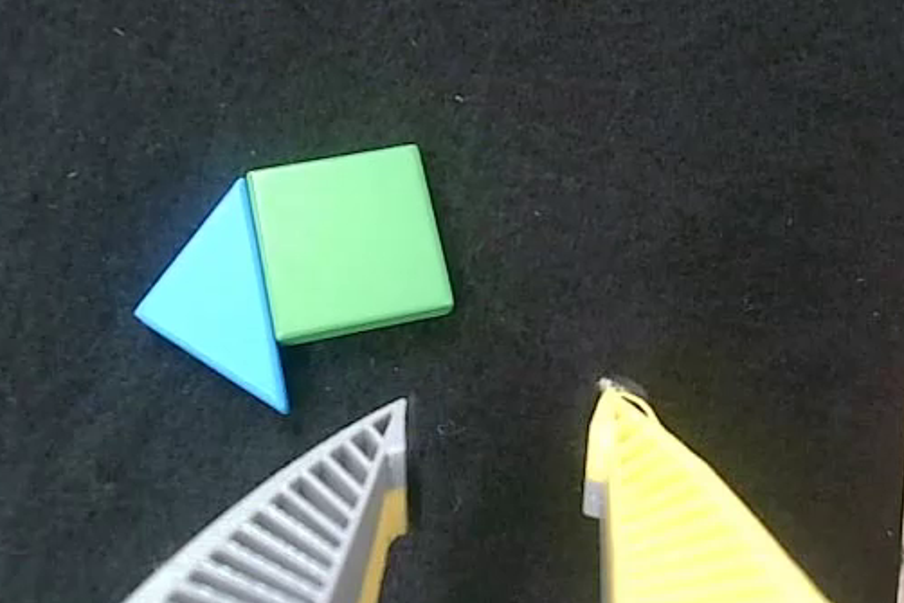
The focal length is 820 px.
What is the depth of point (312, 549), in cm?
10.2
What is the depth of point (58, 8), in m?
0.17
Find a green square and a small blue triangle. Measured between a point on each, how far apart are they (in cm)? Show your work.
Green square: at (346, 243), depth: about 16.1 cm
Small blue triangle: at (216, 308), depth: about 15.6 cm
Difference in the image plane: about 2.7 cm
Depth difference = 16.1 - 15.6 = 0.5 cm
Straight-line distance = sqrt(difference in the image plane^2 + depth difference^2) = sqrt(2.7^2 + 0.5^2) = 2.7 cm
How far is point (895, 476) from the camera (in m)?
0.17
